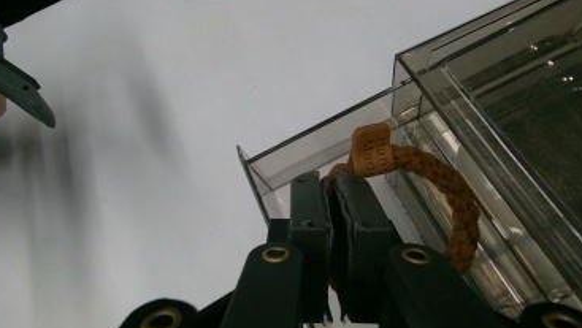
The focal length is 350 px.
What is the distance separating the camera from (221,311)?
6.5cm

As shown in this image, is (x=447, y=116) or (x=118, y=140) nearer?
(x=447, y=116)

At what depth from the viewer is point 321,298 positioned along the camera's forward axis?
0.074 metres

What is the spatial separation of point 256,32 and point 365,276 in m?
0.247

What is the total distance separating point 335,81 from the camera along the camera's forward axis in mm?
242

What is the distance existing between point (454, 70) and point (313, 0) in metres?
0.196

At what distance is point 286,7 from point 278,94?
0.282 feet

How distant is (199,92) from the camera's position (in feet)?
0.872

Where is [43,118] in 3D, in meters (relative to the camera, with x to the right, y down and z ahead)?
(-0.133, -0.025, 0.185)

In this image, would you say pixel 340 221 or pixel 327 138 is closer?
pixel 340 221

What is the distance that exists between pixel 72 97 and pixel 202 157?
147 mm

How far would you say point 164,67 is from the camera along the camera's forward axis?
0.937 feet

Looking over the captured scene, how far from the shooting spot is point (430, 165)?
0.089 metres

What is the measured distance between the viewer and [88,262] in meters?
0.225

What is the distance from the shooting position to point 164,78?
0.920 feet

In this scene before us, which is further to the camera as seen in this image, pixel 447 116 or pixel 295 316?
pixel 447 116

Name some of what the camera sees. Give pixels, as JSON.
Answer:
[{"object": "braided brown cord bracelet", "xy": [446, 194]}]

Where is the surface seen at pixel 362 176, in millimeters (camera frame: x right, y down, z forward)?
(19, 4, 94)
